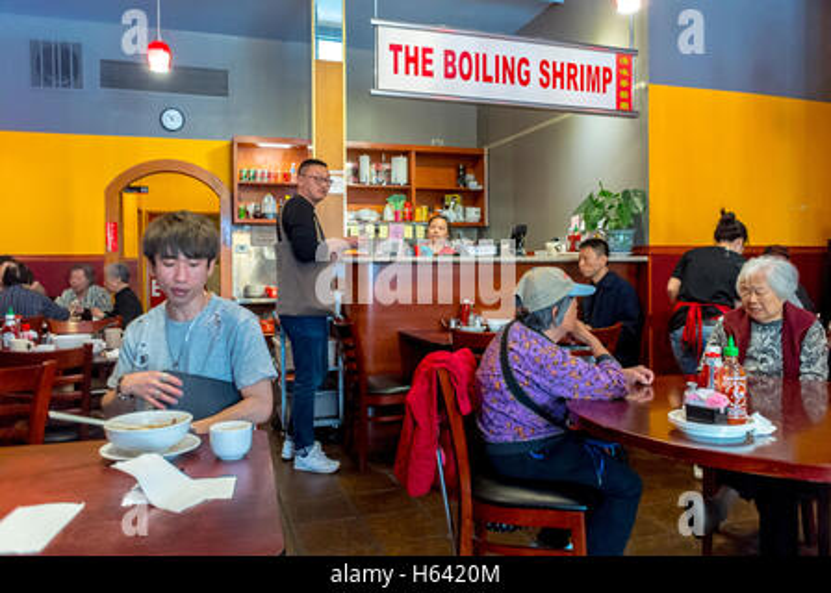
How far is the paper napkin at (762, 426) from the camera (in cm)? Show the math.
Opposite edges: (752, 427), (777, 427)
True size ≈ 6.8 cm
Size in pixels = 777 − 752 = 25 px
Focal length ≈ 600 px
Depth = focal length × true size / size in pixels = 600 × 6.8 / 25 = 163.2 cm
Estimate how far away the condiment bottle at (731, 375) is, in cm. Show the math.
Opposite edges: (730, 335), (735, 424)
True size ≈ 28.3 cm
Size in pixels = √((735 − 730)² + (424 − 335)²) = 89 px
Depth = focal length × true size / size in pixels = 600 × 28.3 / 89 = 190.8 cm
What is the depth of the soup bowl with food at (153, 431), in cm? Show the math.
Opposite edges: (103, 426), (191, 426)
True size ≈ 19.9 cm
Size in pixels = 191 − 103 = 88 px
Depth = focal length × true size / size in pixels = 600 × 19.9 / 88 = 135.7 cm
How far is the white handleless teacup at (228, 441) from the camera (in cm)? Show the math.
Opposite edges: (208, 439), (252, 439)
True size ≈ 10.0 cm
Size in pixels = 252 − 208 = 44 px
Depth = focal length × true size / size in pixels = 600 × 10.0 / 44 = 136.4 cm
